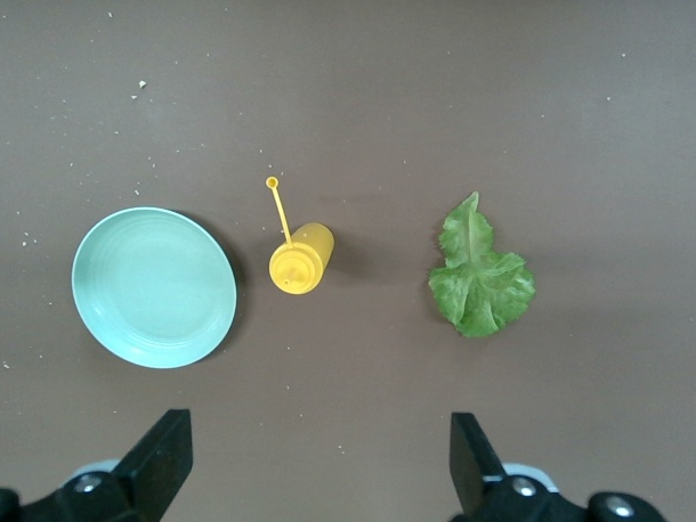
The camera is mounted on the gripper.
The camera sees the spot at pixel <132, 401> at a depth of 585 millimeters.
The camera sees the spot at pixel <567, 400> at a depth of 557 millimeters.
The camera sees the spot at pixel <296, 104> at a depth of 498 millimeters.
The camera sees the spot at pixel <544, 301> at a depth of 532 millimeters.
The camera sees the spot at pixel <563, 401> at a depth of 557 millimeters.
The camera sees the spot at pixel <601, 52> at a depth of 472 millimeters.
